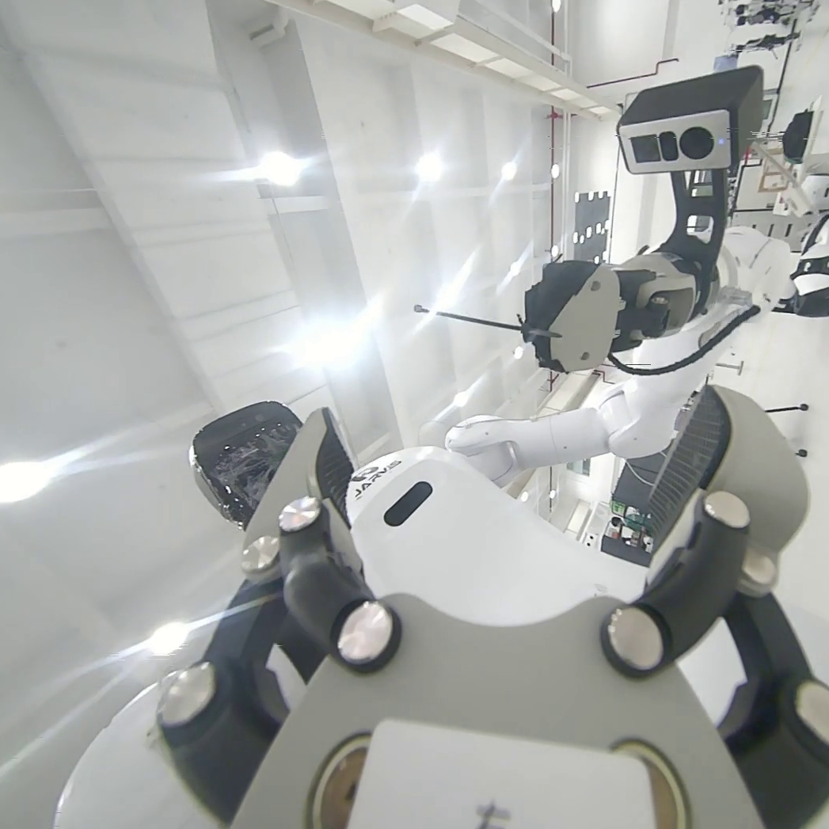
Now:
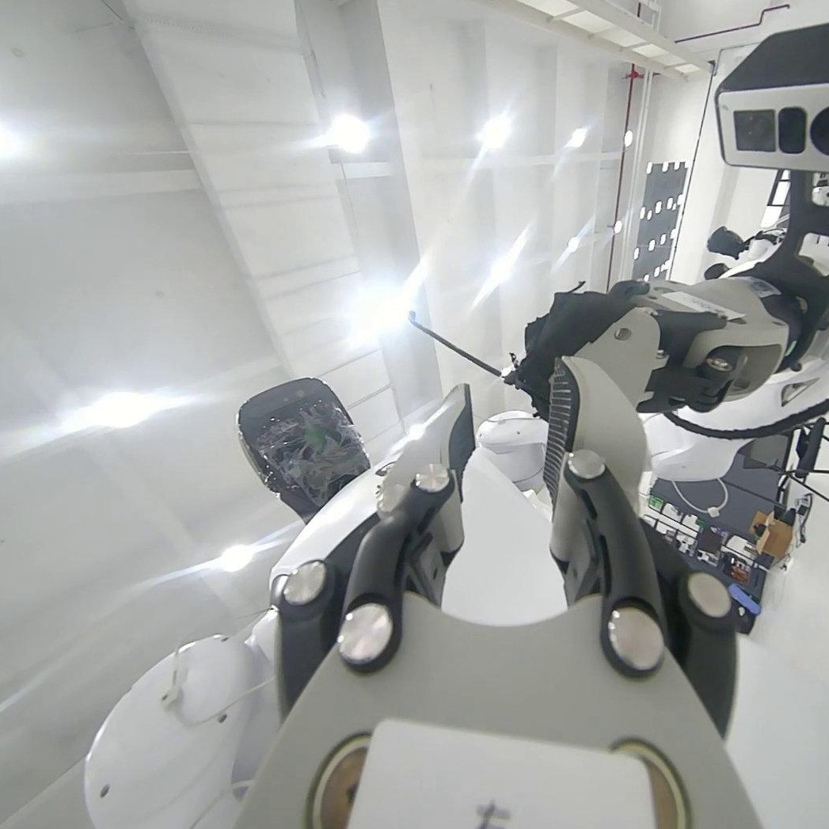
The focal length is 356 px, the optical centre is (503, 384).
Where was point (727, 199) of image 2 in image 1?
[647, 223]
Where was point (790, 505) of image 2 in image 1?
hidden
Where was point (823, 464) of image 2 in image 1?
hidden
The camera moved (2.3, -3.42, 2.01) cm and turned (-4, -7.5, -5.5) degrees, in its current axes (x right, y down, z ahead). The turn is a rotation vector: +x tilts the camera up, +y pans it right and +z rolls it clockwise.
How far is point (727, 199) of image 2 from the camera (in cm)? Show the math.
Match in image 1: (647, 223)
Lens distortion: small
Corrected for the turn = (647, 223) rotated by (4, 7.5, 5.5) degrees = (729, 198)
Disparity in x = 729 - 727 = 2 px, too small to triangulate
Estimated depth: about 592.5 cm
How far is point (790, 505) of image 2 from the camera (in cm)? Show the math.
Match in image 1: hidden, so can't triangulate
Estimated depth: about 363.3 cm
